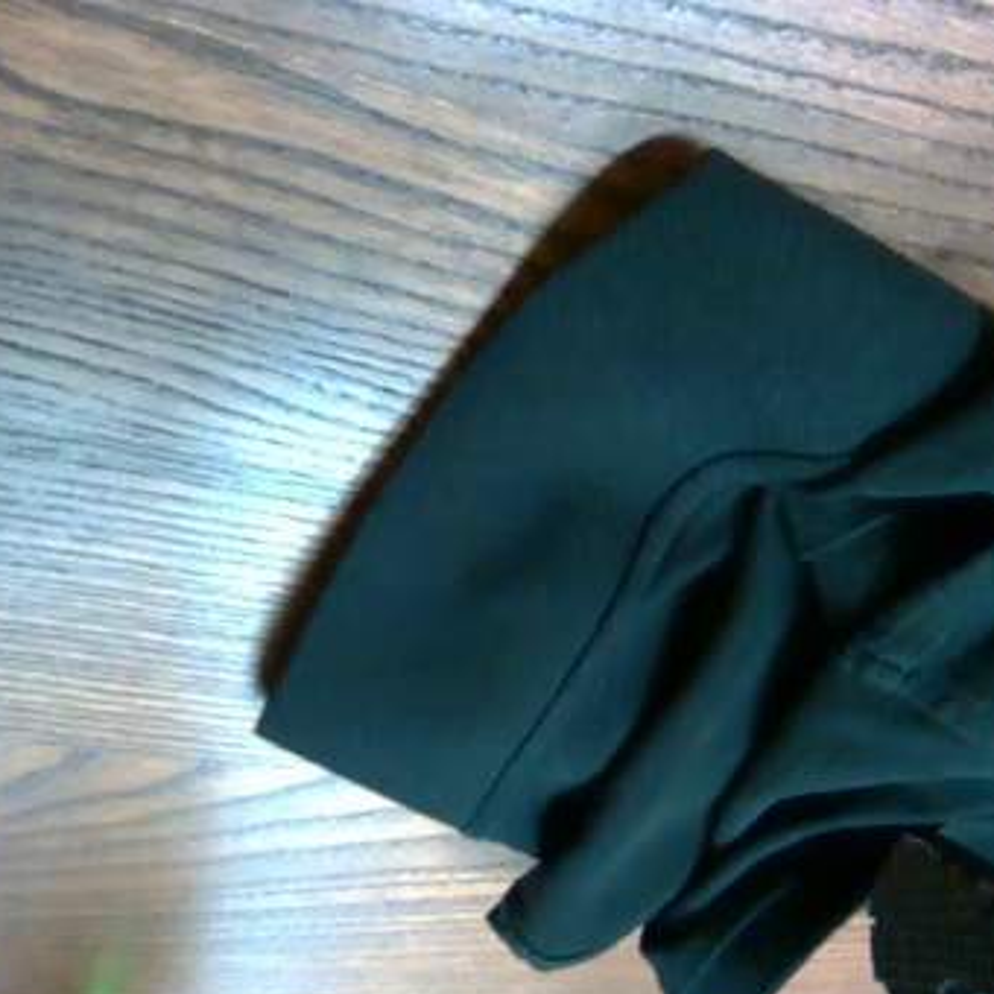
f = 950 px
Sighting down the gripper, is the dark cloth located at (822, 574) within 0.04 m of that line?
Nope.
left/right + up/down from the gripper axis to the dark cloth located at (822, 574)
The gripper should go 3.4 in to the right and 1.2 in down.
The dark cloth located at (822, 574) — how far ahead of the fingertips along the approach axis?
About 4.5 in along the axis.
